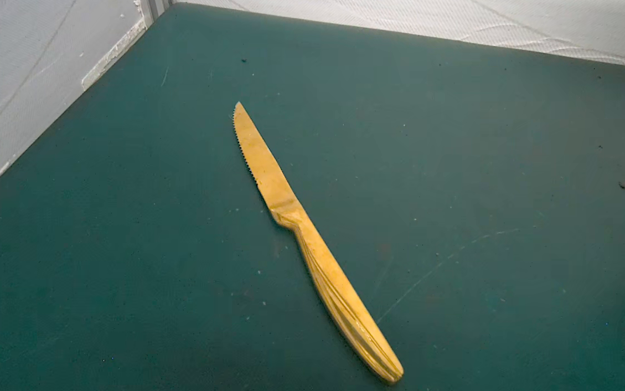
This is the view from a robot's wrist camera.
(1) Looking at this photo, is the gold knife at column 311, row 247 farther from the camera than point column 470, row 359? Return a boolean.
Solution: true
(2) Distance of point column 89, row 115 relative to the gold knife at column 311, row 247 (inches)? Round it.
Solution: around 8 inches
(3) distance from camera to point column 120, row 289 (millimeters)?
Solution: around 184 millimeters
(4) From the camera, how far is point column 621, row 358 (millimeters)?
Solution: around 173 millimeters
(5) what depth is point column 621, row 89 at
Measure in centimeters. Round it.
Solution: around 34 centimeters
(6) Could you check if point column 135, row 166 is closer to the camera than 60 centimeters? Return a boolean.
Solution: true
